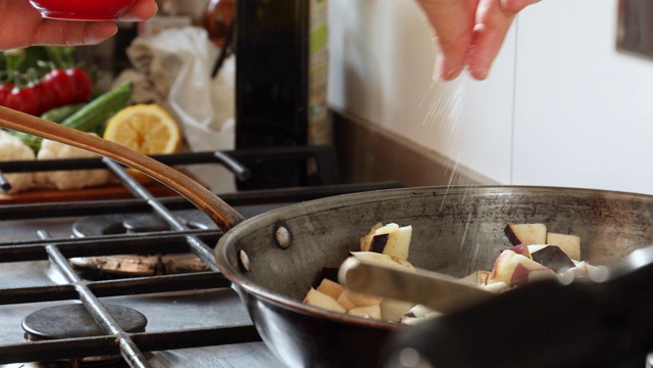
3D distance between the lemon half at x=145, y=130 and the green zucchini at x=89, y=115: 0.07 meters
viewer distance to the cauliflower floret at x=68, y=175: 1.25 meters
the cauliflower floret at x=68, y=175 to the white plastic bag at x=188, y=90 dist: 0.32 meters
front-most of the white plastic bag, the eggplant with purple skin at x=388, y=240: The eggplant with purple skin
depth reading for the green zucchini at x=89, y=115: 1.40 meters
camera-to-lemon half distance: 1.36 meters
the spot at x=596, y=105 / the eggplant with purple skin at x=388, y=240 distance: 0.19 meters
